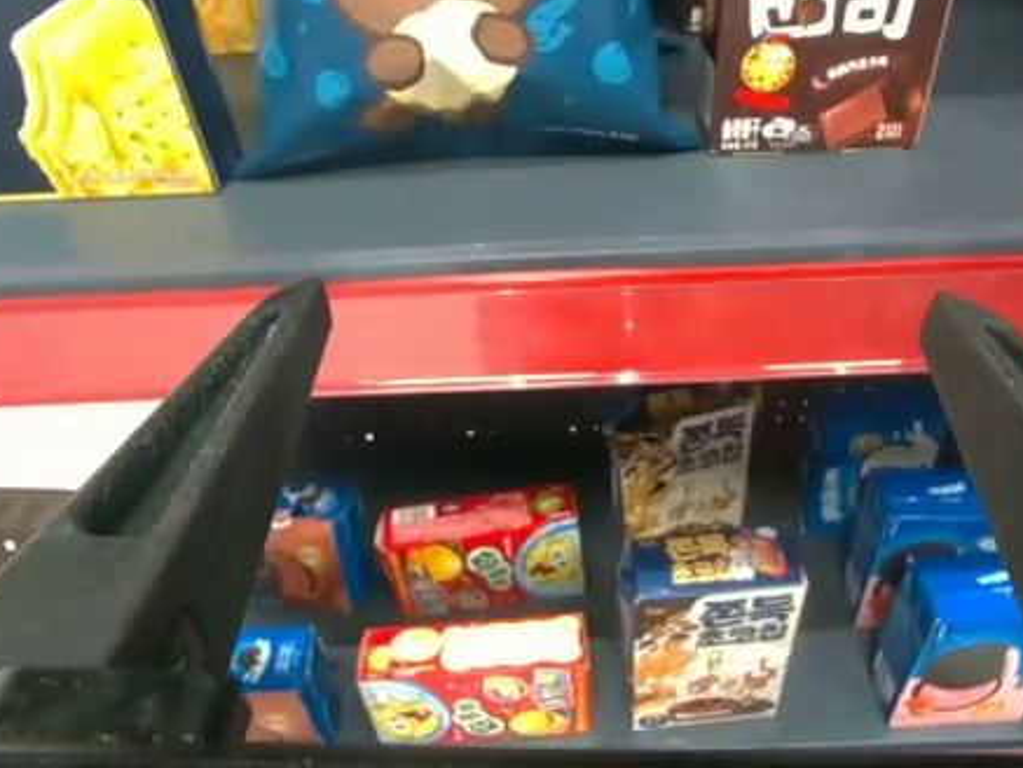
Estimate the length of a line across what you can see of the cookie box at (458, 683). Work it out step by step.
True size ≈ 15.0 cm
Edge pixels: (359, 690), (588, 674)
Size in pixels = √((588 − 359)² + (690 − 674)²) = 230 px
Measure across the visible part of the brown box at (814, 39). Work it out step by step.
True size ≈ 9.5 cm
Edge pixels: (705, 39), (942, 39)
Size in pixels = 942 − 705 = 237 px
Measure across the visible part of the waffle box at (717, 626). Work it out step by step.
True size ≈ 10.6 cm
Edge pixels: (629, 634), (797, 619)
Size in pixels = √((797 − 629)² + (634 − 619)²) = 169 px
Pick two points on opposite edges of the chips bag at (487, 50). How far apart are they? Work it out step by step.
True size ≈ 15.8 cm
Edge pixels: (261, 50), (656, 50)
Size in pixels = 656 − 261 = 395 px
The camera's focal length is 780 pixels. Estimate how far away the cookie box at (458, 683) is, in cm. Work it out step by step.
Distance from the camera = focal length × true size / size in pixels = 780 × 15.0 / 230 = 50.9 cm
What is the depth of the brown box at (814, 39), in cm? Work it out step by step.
Distance from the camera = focal length × true size / size in pixels = 780 × 9.5 / 237 = 31.3 cm
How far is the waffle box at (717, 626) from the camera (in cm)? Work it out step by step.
Distance from the camera = focal length × true size / size in pixels = 780 × 10.6 / 169 = 48.9 cm
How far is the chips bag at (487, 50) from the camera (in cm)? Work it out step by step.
Distance from the camera = focal length × true size / size in pixels = 780 × 15.8 / 395 = 31.2 cm
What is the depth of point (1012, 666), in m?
0.501
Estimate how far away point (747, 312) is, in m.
0.281
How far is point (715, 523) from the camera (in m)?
0.656
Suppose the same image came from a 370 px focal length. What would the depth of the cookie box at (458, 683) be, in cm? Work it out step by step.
Distance from the camera = focal length × true size / size in pixels = 370 × 15.0 / 230 = 24.1 cm
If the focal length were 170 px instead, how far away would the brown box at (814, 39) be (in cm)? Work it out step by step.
Distance from the camera = focal length × true size / size in pixels = 170 × 9.5 / 237 = 6.8 cm
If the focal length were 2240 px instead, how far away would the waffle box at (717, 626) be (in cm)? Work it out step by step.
Distance from the camera = focal length × true size / size in pixels = 2240 × 10.6 / 169 = 140.5 cm
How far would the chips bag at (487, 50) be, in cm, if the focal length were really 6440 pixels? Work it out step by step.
Distance from the camera = focal length × true size / size in pixels = 6440 × 15.8 / 395 = 257.6 cm
